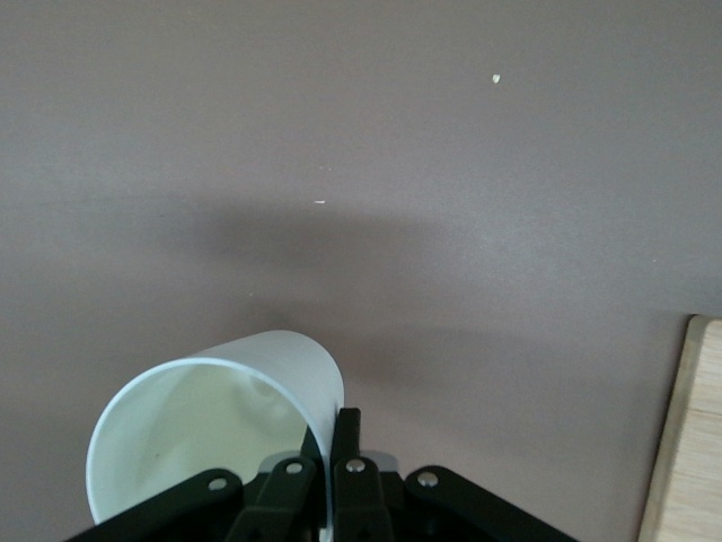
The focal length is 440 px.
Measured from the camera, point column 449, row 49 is 0.254 meters away.
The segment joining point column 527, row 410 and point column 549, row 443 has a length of 0.025 meters.
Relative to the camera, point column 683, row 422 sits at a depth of 0.244 meters.
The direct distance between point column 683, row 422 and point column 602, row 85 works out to 0.197 meters.
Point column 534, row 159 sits 0.255 meters from the camera.
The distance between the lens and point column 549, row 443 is 0.266 meters.
